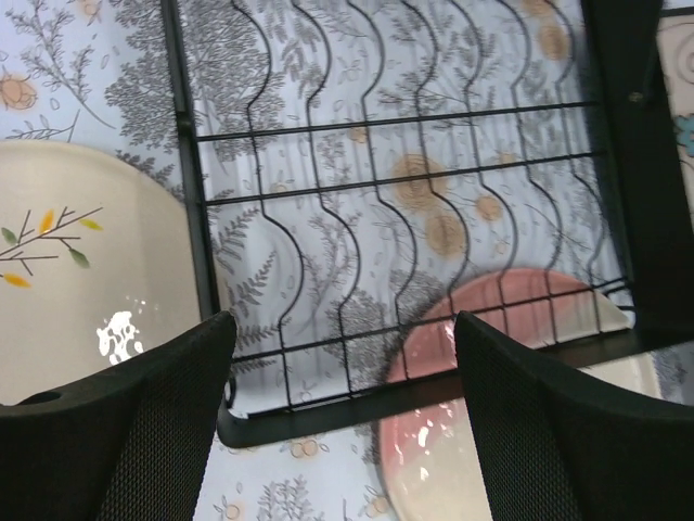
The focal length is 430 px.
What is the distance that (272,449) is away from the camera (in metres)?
0.26

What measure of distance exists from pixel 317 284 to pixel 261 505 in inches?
5.47

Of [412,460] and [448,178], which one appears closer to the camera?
[412,460]

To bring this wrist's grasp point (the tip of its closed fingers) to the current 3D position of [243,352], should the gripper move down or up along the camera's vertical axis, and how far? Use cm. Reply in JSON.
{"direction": "down", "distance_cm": 3.4}

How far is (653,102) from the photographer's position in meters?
0.27

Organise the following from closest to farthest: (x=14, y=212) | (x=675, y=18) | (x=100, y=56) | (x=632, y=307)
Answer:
(x=14, y=212) → (x=100, y=56) → (x=632, y=307) → (x=675, y=18)

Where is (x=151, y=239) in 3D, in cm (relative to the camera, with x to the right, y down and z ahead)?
(-11.5, -1.5, 24.8)

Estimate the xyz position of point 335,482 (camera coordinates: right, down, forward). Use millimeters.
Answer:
(-7, 137, 268)

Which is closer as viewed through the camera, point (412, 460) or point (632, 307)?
point (412, 460)

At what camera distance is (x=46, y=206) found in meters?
0.24

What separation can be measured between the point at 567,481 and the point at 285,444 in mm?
218

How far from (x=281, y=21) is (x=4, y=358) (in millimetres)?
260

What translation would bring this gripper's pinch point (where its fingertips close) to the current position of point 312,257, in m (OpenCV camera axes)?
(-0.021, -0.024, 0.125)

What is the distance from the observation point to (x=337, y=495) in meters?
0.27

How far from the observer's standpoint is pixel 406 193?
0.951 feet

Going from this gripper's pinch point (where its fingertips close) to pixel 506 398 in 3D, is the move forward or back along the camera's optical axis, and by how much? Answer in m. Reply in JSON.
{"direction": "back", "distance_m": 0.050}

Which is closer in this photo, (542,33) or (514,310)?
(514,310)

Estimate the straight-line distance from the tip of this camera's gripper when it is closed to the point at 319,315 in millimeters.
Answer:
125

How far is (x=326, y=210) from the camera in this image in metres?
0.28

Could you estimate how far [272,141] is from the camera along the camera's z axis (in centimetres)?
27.3

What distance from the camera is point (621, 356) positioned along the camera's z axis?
25.8 centimetres

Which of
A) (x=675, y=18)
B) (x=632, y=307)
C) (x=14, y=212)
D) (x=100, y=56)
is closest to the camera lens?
(x=14, y=212)

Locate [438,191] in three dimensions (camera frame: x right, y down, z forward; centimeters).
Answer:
(6.3, -5.1, 29.5)

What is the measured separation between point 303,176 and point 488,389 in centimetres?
19.9

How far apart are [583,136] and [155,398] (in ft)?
1.13

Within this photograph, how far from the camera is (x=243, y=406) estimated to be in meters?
0.26
